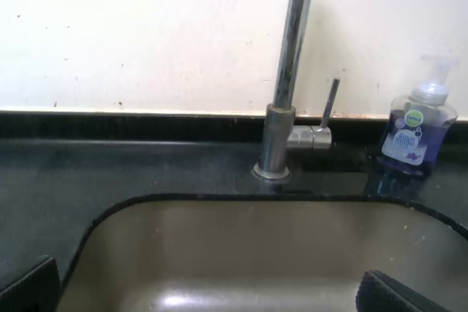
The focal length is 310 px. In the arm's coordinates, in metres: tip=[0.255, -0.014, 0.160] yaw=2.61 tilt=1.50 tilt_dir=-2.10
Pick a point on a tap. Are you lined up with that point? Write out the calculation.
Tap: at (285, 85)
Spot straight below the gripper: below the image
Error right in the image ~ 0.084 m
Error up in the image ~ 0.303 m
Image right, in the arm's axes = (cos(yaw), sin(yaw)) = (cos(2.61), sin(2.61)) = (-0.862, 0.507)
Image up, in the arm's axes = (-sin(yaw), cos(yaw)) = (-0.507, -0.862)
Move = error right * image right + error up * image up = 0.084 * (-0.862, 0.507) + 0.303 * (-0.507, -0.862) = (-0.226, -0.219) m
New position = tip + move = (0.255, -0.014) + (-0.226, -0.219) = (0.029, -0.233) m
Distance to move = sqrt((-0.226)**2 + (-0.219)**2) = 0.315 m
Lined up (within 0.02 m)? 0.315 >= 0.02, so no
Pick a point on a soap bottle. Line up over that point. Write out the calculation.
Soap bottle: at (417, 123)
Spot straight below the gripper: below the image
Error right in the image ~ 0.273 m
Error up in the image ~ 0.327 m
Image right, in the arm's axes = (cos(yaw), sin(yaw)) = (cos(2.61), sin(2.61)) = (-0.862, 0.507)
Image up, in the arm's axes = (-sin(yaw), cos(yaw)) = (-0.507, -0.862)
Move = error right * image right + error up * image up = 0.273 * (-0.862, 0.507) + 0.327 * (-0.507, -0.862) = (-0.401, -0.143) m
New position = tip + move = (0.255, -0.014) + (-0.401, -0.143) = (-0.146, -0.157) m
Distance to move = sqrt((-0.401)**2 + (-0.143)**2) = 0.426 m
Lined up to begin with (within 0.02 m)? 0.426 >= 0.02, so no
